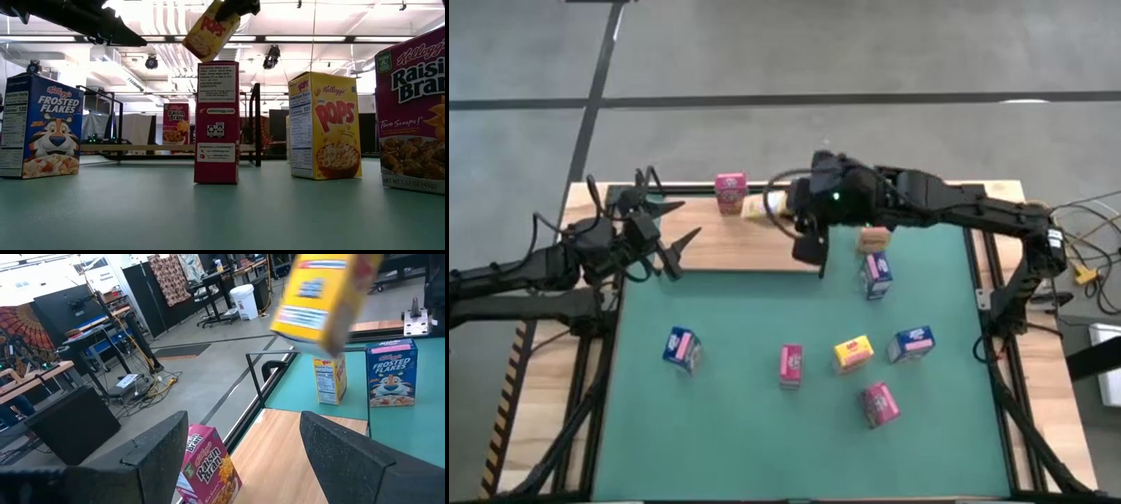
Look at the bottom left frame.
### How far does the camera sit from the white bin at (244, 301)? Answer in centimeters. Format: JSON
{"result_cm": 419.6}

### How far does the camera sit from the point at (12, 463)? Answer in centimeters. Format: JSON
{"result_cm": 249.5}

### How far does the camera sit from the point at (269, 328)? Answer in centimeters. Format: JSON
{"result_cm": 355.8}

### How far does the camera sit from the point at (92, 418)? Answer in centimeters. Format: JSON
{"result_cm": 222.2}

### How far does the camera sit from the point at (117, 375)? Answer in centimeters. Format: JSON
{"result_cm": 385.8}

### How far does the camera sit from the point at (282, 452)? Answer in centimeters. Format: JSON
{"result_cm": 37.3}

